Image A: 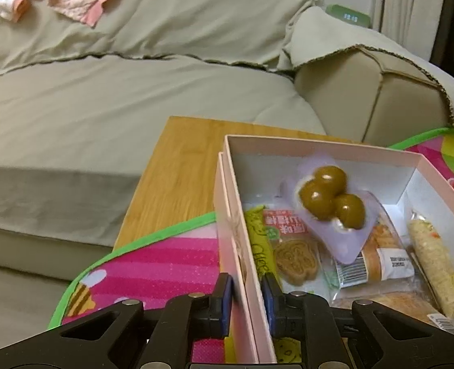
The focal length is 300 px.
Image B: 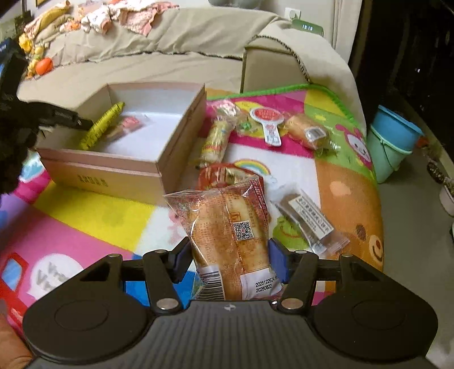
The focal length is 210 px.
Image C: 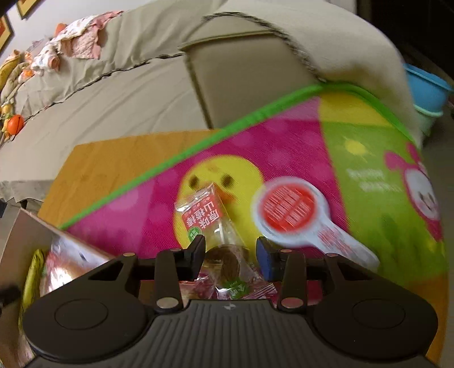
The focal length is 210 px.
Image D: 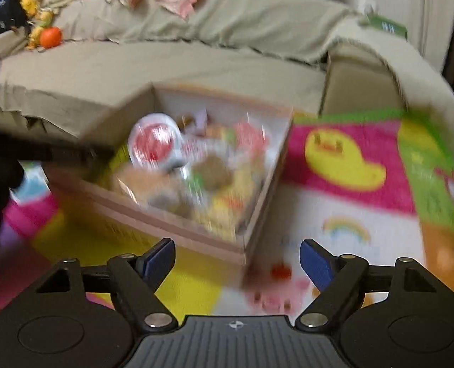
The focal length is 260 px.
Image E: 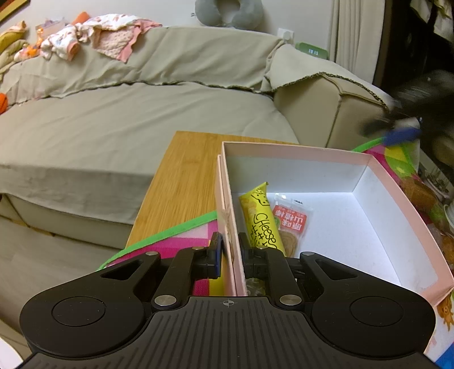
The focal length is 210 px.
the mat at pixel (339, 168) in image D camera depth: 0.323 meters
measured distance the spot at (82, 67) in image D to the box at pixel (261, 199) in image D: 0.998 meters
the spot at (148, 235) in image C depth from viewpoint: 0.193 meters
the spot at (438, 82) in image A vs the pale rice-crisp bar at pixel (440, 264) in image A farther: The spot at (438, 82) in image A
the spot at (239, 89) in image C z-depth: 0.223 meters
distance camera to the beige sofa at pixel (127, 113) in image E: 0.547 meters
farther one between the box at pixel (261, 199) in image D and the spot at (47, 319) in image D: The box at pixel (261, 199) in image D
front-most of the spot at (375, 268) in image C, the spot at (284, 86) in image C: The spot at (375, 268) in image C
